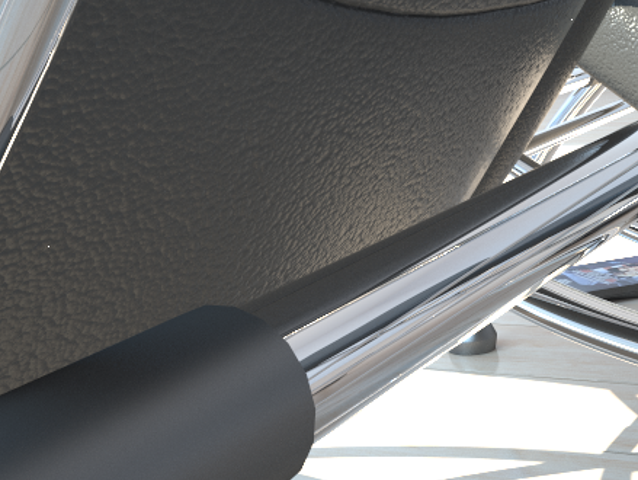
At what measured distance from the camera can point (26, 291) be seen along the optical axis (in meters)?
0.34

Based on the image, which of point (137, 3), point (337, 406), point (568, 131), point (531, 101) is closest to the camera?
point (337, 406)

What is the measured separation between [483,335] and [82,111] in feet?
5.60

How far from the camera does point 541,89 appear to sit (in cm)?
73

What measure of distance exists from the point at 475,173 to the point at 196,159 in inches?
9.8

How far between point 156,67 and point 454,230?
93 millimetres

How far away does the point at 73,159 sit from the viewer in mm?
319

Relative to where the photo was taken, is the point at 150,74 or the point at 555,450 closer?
the point at 150,74

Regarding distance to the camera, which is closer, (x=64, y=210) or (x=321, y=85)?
(x=64, y=210)

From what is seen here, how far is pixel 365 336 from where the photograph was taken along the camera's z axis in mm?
220

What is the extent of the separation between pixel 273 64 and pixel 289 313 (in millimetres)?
149

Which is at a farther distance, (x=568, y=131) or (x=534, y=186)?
(x=568, y=131)

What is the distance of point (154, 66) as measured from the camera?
32 centimetres

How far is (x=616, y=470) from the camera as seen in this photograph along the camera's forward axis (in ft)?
4.90

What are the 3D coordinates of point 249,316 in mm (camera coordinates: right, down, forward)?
(-11, 12, 200)

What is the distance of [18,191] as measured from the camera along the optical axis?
0.31 metres

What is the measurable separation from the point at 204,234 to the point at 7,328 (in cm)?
7

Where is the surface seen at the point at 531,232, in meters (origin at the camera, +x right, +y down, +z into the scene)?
(0.05, 0.00, 0.29)

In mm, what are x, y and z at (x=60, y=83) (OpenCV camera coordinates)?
(-61, -37, 300)

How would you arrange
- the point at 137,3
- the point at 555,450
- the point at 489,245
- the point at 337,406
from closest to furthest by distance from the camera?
the point at 337,406 < the point at 489,245 < the point at 137,3 < the point at 555,450

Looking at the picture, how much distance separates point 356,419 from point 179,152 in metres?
1.42

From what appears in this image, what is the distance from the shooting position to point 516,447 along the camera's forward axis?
5.22 ft

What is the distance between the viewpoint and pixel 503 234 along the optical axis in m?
0.28
